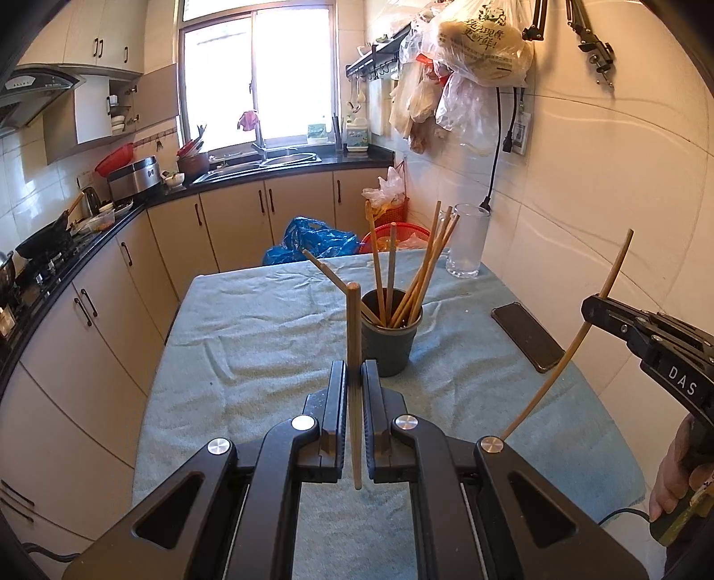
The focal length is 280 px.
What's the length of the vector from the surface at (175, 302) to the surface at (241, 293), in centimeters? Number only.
135.9
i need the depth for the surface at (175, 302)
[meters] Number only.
1.518
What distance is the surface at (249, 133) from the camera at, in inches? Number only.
63.1
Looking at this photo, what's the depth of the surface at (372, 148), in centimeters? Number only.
160.6
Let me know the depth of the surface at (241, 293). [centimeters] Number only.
53.3
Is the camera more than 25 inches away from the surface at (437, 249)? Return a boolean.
false
